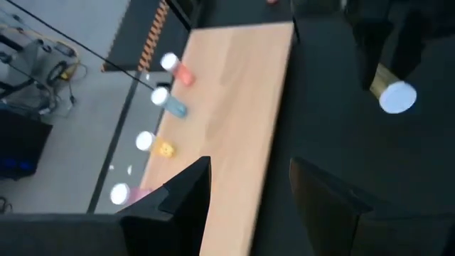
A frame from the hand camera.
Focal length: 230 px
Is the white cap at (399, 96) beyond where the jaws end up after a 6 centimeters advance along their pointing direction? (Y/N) Y.
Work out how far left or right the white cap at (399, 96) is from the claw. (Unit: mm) right 139
